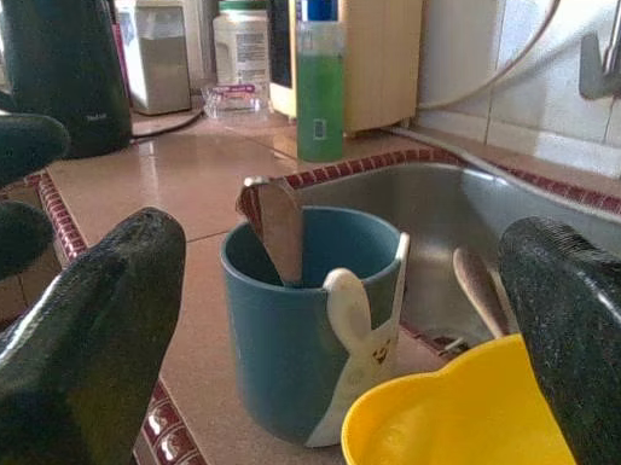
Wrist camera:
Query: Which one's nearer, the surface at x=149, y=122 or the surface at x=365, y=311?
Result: The surface at x=365, y=311
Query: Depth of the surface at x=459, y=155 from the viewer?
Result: 25.5 in
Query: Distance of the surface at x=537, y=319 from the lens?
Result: 3.4 in
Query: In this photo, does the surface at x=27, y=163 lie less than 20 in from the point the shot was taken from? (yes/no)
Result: Yes
